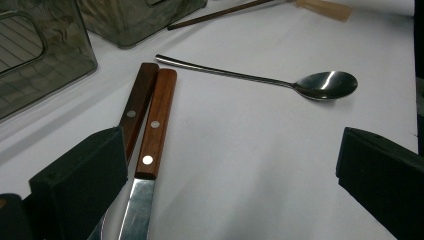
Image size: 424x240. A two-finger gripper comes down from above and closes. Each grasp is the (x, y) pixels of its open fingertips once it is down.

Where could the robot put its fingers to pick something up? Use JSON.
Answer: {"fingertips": [[308, 66], [344, 123]]}

